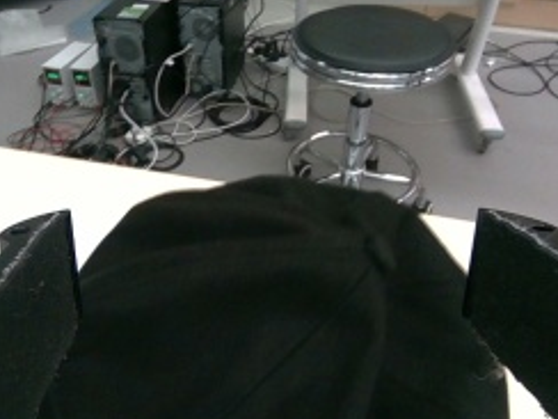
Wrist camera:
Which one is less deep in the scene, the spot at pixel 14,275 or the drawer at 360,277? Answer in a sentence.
I don't see the drawer anywhere in the frame.
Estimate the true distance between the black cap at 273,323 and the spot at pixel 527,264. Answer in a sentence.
My estimate is 138 mm.
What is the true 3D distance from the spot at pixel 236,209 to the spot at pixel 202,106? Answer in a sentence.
It comes to 1537 mm.
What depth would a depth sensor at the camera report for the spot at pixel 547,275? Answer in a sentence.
It's roughly 85 mm from the lens.
